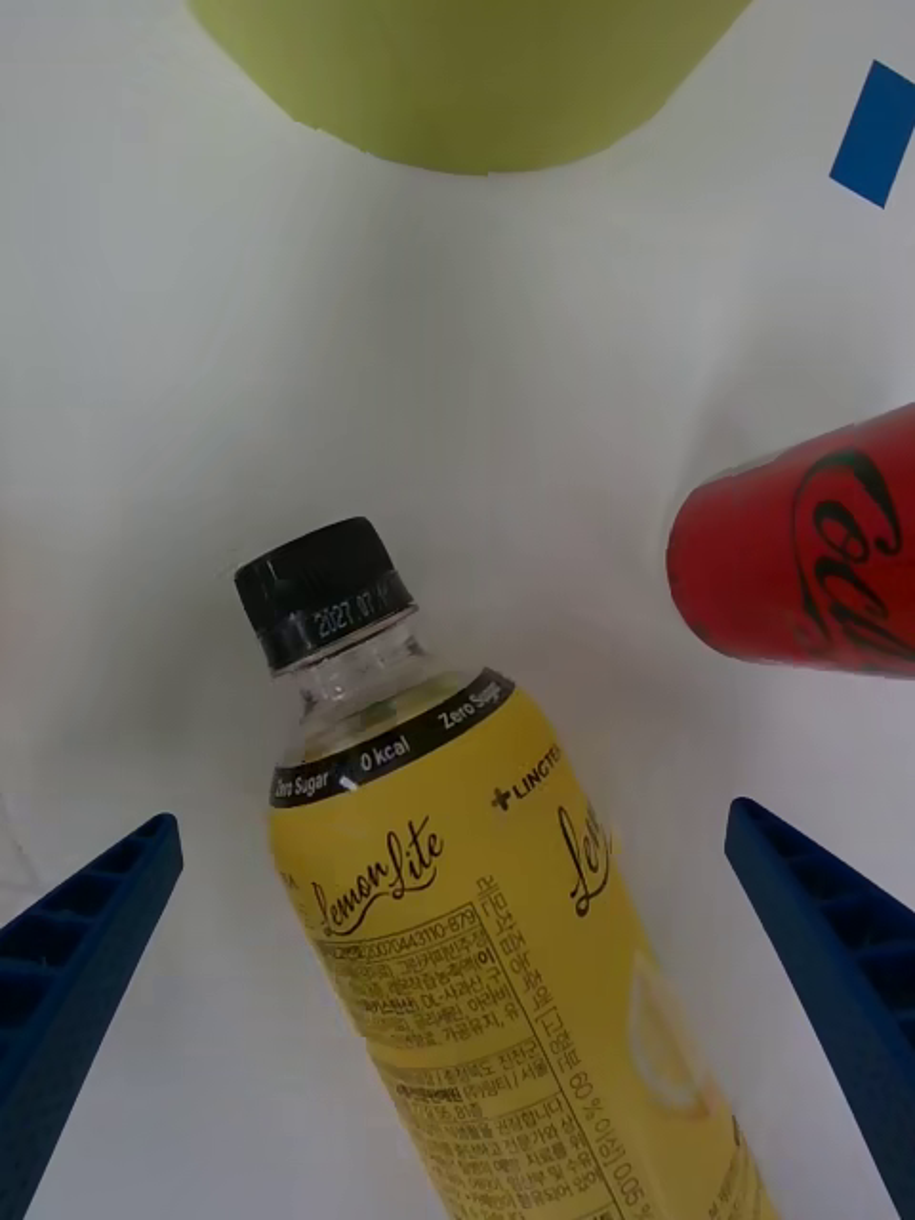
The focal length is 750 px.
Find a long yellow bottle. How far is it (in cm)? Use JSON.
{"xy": [479, 915], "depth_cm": 12.6}
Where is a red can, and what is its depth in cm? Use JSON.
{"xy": [803, 563], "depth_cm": 14.1}
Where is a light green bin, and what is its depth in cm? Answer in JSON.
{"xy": [467, 77], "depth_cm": 15.4}
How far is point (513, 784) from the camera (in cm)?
13.2
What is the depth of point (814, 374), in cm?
20.9
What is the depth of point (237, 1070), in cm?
18.0
